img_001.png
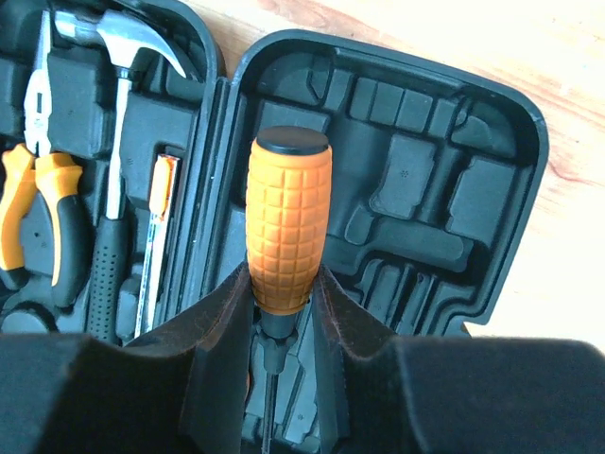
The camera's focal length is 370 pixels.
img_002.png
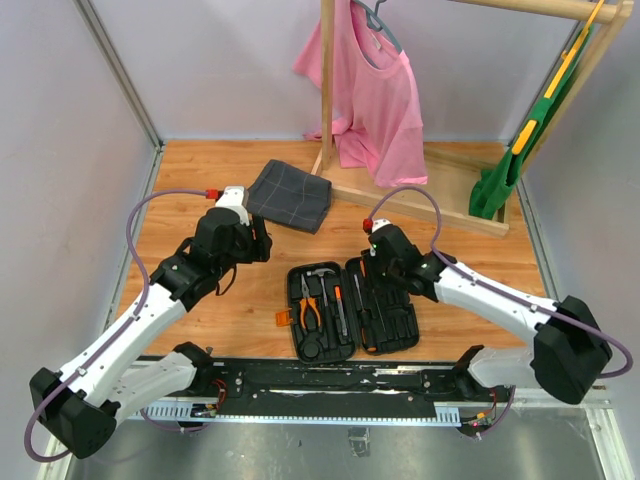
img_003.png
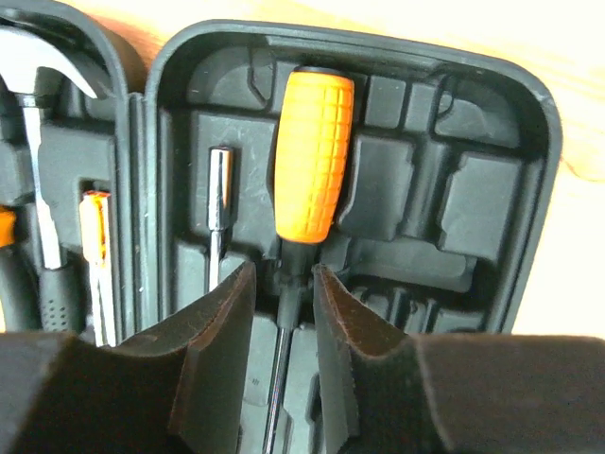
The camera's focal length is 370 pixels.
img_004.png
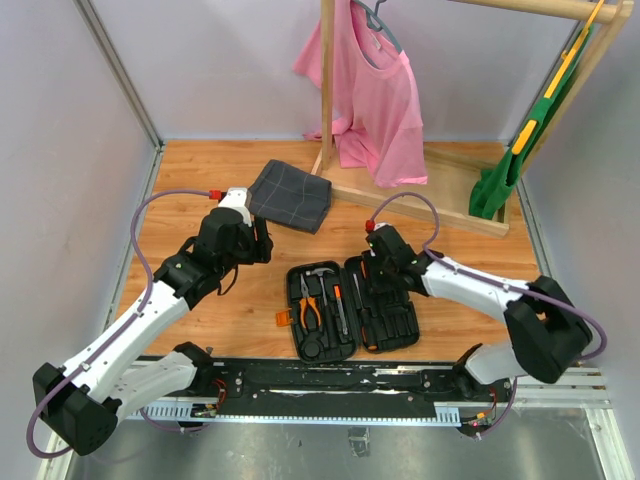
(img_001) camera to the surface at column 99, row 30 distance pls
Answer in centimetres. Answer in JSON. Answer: {"answer_cm": 17.9}
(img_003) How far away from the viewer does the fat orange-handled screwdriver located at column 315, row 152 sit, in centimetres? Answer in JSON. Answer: {"answer_cm": 13.1}
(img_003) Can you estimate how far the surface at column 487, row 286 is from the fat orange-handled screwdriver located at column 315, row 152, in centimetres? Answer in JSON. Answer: {"answer_cm": 8.6}
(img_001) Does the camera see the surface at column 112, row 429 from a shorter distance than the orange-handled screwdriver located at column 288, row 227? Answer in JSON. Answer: {"answer": true}
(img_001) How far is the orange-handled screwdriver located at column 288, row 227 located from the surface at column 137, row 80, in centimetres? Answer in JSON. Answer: {"answer_cm": 13.6}
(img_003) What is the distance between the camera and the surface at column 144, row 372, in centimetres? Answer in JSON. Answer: {"answer_cm": 4.5}
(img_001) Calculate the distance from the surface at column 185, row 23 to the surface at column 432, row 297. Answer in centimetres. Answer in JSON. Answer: {"answer_cm": 17.8}
